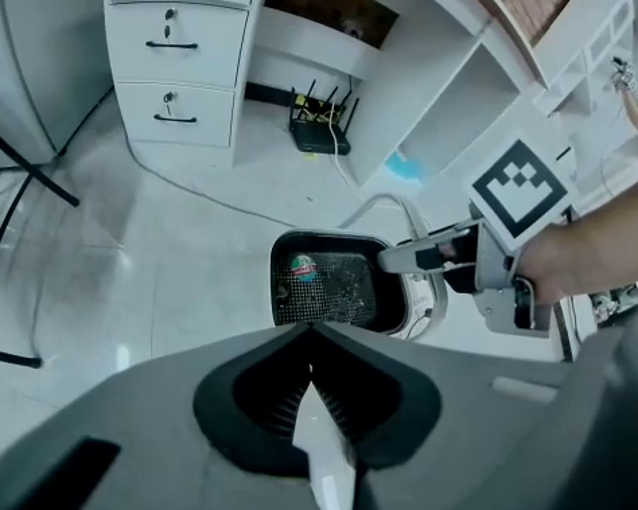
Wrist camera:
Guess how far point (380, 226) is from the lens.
roughly 75.0 centimetres

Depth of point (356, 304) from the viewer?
roughly 40.8 centimetres

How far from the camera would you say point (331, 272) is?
roughly 41.7 centimetres

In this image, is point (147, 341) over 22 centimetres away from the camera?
yes

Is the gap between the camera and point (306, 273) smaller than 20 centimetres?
no

